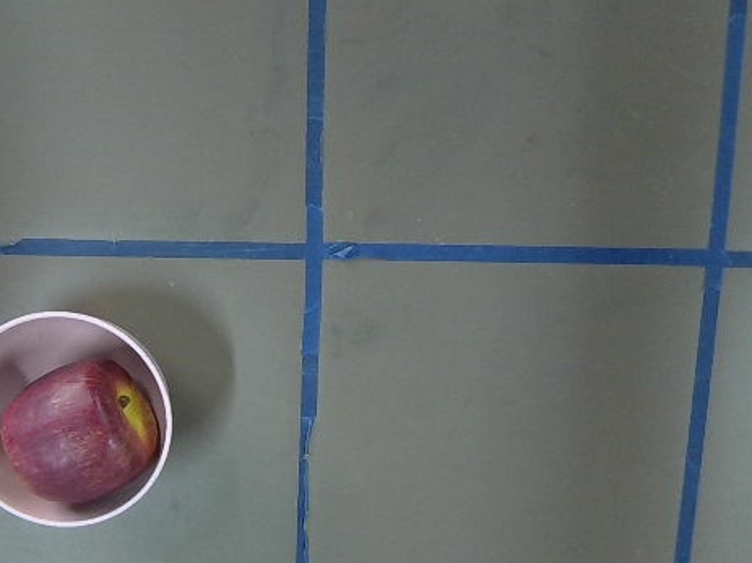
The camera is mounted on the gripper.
The breadth of the apple at (80,429) is about 7.6cm.
Going straight from the apple at (80,429) to the bowl at (38,343) covers 8.1cm.
